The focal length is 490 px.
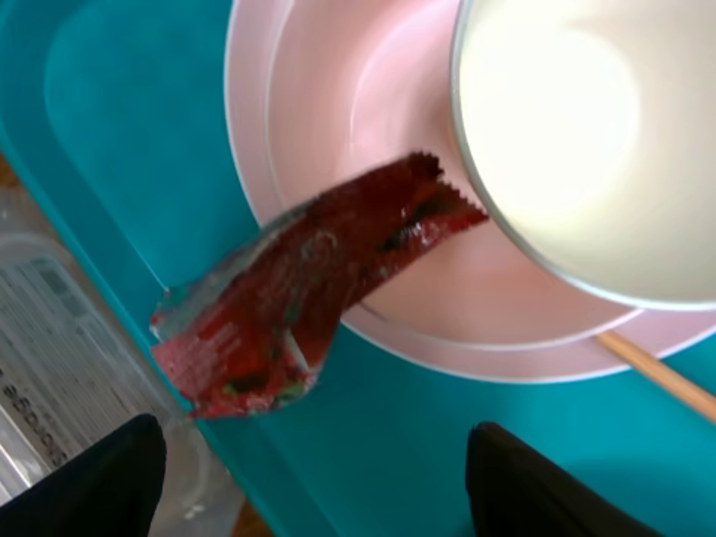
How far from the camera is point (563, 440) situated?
18.7cm

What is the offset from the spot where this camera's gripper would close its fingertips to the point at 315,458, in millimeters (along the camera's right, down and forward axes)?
(-9, 45, 104)

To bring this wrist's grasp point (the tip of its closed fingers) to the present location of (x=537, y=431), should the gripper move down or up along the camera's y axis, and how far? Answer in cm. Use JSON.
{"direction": "down", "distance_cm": 2.7}

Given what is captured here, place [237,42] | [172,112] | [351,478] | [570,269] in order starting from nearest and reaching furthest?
[570,269] → [237,42] → [172,112] → [351,478]

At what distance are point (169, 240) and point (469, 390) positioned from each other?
0.129 m

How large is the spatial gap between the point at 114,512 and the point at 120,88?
0.520 ft

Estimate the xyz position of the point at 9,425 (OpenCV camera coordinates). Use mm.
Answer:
(-86, 39, 112)

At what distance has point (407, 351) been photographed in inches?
6.27

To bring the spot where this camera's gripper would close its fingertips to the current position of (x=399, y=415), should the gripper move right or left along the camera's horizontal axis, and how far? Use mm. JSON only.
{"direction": "right", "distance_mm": 24}

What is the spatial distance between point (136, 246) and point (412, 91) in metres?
0.121

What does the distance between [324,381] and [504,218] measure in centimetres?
13.0

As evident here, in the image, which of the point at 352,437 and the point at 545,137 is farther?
the point at 352,437

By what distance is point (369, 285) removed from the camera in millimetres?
118

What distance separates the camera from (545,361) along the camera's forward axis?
155mm

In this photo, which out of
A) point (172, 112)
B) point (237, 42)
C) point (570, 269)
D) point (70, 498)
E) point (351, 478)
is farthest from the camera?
point (351, 478)

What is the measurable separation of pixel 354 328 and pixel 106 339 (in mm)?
90

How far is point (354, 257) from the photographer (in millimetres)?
106

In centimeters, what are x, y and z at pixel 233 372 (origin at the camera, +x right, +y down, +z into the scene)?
(-3.8, 3.2, 14.6)

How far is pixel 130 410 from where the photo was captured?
158mm

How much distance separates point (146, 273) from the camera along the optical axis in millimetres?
188

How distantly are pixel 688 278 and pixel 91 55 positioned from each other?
0.650 ft

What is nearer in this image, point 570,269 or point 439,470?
point 570,269

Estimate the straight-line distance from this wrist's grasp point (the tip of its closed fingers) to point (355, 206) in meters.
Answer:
0.048

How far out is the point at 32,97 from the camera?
0.175 metres

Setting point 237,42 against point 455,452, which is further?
point 455,452

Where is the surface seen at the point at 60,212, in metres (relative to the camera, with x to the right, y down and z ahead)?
(-0.112, -0.021, 0.174)

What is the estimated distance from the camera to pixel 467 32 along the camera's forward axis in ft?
0.260
